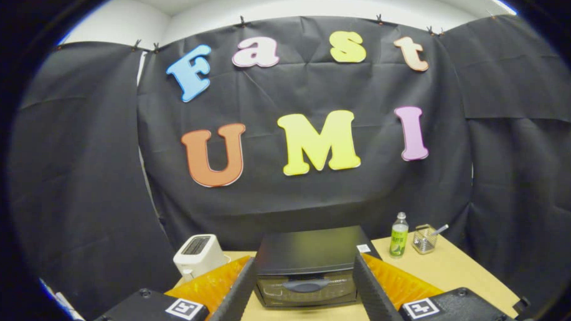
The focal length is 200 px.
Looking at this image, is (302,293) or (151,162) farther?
(151,162)

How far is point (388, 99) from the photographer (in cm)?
85.5

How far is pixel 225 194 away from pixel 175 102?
629 millimetres

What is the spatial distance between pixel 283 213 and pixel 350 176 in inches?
14.51

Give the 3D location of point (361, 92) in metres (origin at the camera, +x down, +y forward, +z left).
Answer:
(-0.392, 0.877, -0.357)

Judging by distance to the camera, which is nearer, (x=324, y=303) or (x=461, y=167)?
(x=324, y=303)

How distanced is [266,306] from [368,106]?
39.60 inches

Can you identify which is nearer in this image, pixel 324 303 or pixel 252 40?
pixel 324 303

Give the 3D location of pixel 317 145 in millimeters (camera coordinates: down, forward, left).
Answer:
(-78, 901, -145)

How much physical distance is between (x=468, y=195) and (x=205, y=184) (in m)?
1.443

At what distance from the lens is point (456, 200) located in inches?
31.45

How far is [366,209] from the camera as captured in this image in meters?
0.882

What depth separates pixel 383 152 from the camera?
2.848ft

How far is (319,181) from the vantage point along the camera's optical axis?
90.0 centimetres

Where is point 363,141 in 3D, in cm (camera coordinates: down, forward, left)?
(-10.8, 88.3, -36.2)

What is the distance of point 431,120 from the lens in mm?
826

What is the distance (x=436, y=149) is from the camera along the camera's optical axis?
0.839 meters

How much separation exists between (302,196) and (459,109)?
1.067 metres

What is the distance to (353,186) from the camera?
890mm

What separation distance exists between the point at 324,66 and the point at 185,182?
94.9 cm

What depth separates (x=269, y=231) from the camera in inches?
35.27
